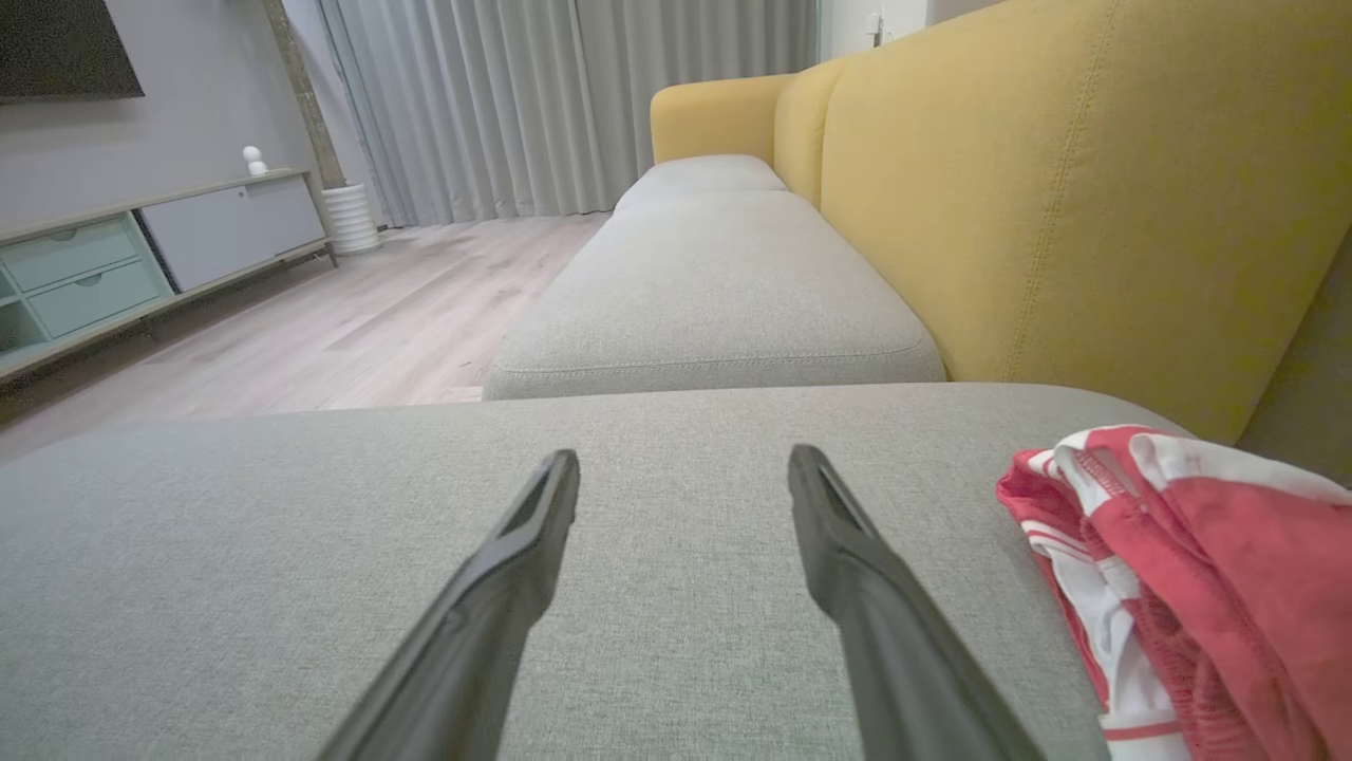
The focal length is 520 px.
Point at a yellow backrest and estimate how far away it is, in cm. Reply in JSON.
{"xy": [1086, 149], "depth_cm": 43.2}
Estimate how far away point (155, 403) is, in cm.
147.0
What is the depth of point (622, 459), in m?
0.347
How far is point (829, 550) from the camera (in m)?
0.083
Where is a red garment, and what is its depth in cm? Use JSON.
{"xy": [1227, 524], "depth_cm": 16.1}
